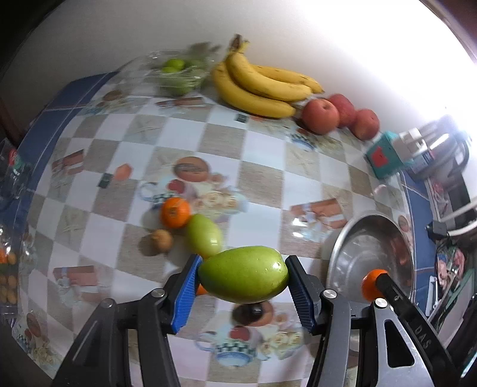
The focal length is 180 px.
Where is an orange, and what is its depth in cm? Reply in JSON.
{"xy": [176, 208], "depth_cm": 19.2}
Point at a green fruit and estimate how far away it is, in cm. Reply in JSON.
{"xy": [250, 274], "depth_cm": 9.3}
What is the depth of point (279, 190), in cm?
25.9
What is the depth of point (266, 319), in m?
0.196
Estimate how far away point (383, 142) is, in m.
0.276
